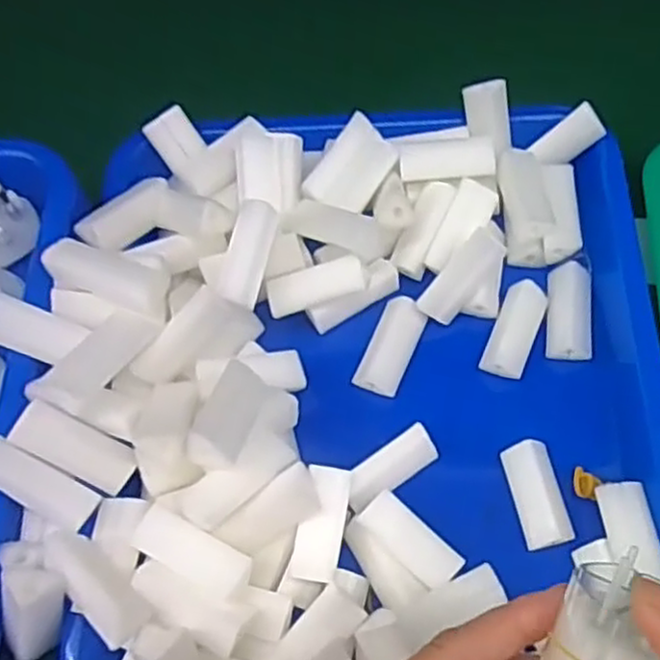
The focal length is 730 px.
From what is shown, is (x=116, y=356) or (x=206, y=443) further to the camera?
(x=116, y=356)

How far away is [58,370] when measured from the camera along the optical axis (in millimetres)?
301

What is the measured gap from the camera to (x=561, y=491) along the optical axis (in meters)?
0.305

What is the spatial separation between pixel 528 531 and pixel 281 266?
0.533ft

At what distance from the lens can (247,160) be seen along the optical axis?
345 millimetres

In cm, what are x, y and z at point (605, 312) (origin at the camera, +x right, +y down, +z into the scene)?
(13.2, -0.9, 33.9)

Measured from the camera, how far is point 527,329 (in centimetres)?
33.7

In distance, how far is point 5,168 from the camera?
0.357m

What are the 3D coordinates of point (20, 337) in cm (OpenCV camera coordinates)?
(-12.4, 0.5, 31.9)

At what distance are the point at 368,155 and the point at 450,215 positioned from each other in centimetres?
4.8

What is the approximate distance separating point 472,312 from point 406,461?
8.1 cm

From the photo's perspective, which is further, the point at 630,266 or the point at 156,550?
the point at 630,266

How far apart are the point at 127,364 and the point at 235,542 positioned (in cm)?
8.7

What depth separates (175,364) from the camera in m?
0.322

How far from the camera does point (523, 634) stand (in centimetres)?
18.3

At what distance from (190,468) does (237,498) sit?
0.022m

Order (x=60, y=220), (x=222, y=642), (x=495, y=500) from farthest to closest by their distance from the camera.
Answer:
(x=60, y=220) → (x=495, y=500) → (x=222, y=642)

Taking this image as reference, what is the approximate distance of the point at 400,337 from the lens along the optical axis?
13.42 inches

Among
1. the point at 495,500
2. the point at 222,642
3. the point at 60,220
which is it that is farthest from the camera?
the point at 60,220

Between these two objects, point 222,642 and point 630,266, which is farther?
point 630,266

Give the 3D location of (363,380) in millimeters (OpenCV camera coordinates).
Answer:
(15, 23, 335)

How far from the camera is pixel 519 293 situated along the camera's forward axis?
1.113 ft

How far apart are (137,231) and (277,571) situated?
169mm
